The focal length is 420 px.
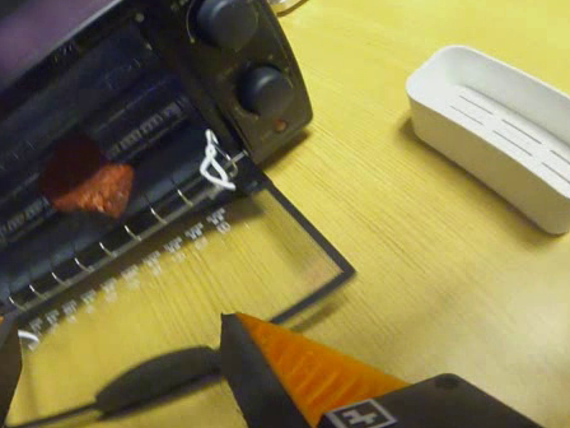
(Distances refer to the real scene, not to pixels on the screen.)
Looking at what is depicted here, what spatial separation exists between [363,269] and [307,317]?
0.050 m

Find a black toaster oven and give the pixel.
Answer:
(99, 103)

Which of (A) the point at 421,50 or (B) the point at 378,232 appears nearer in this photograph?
(B) the point at 378,232

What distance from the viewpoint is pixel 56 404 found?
0.259 meters

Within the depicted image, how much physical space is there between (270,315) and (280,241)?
0.063 meters

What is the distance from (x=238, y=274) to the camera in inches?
11.67

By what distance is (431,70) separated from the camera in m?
0.282

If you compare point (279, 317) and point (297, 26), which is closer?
point (279, 317)

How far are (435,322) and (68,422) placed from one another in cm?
26.1

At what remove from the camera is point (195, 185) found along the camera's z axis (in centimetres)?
29.9

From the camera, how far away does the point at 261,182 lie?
308 mm

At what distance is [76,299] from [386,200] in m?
0.261

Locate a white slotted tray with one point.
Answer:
[512, 138]

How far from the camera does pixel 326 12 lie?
1.532 ft

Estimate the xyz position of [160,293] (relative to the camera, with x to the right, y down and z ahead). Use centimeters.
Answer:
(-9.0, 7.1, 30.3)

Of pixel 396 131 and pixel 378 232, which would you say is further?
pixel 396 131

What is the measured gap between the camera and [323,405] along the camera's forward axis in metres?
0.100

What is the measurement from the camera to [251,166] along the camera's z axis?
301 mm

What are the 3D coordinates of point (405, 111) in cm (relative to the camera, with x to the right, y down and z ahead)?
(10.8, -9.1, 33.9)
